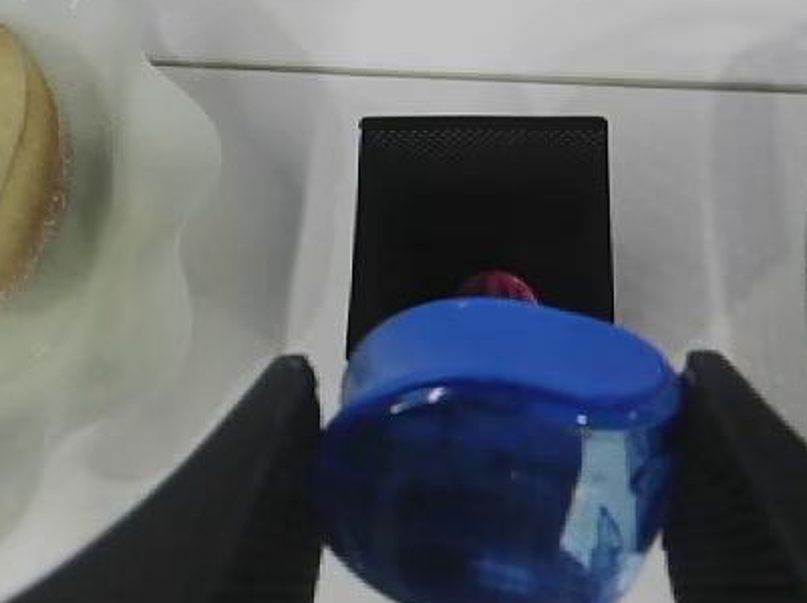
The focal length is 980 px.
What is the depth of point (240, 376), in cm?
36.8
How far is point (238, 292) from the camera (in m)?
0.381
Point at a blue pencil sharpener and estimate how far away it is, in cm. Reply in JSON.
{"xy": [500, 463], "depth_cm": 10.8}
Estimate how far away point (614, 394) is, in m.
0.107
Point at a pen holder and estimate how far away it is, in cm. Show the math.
Position in the image: (477, 222)
Edge pixels: (353, 235), (610, 235)
Size in pixels = 610 - 353 = 257 px
Real size ≈ 7.2 cm
Depth = focal length * real size / size in pixels = 980 * 7.2 / 257 = 27.5 cm
